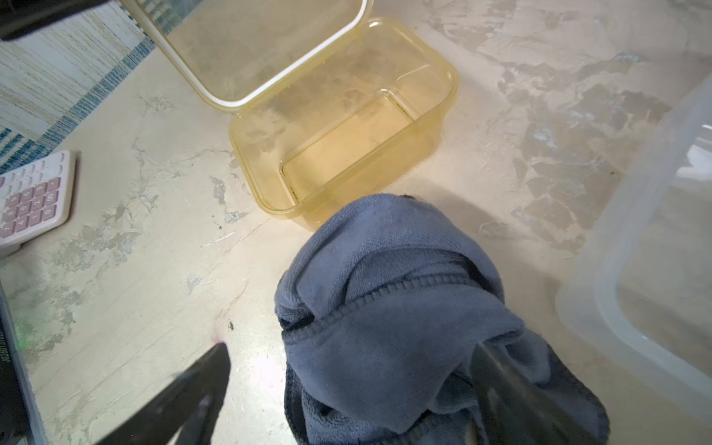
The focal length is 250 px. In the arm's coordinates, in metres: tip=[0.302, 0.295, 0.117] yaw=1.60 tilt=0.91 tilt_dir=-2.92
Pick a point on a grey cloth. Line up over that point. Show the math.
Grey cloth: at (389, 299)
Where the gripper would land: (367, 359)
Error right in the image ~ 0.012 m
Error up in the image ~ 0.026 m
Image right, in the arm's axes = (cos(yaw), sin(yaw)) = (cos(1.60), sin(1.60)) = (-0.029, 1.000)
Image up, in the arm's axes = (-sin(yaw), cos(yaw)) = (-1.000, -0.029)
Move = error right * image right + error up * image up = 0.012 * (-0.029, 1.000) + 0.026 * (-1.000, -0.029) = (-0.026, 0.011) m
Target = tip + move = (0.302, 0.295) + (-0.026, 0.011) = (0.276, 0.306) m
Length of the move = sqrt((-0.026)**2 + 0.011**2) = 0.028 m
Lined up already (within 0.02 m)? 0.028 >= 0.02, so no
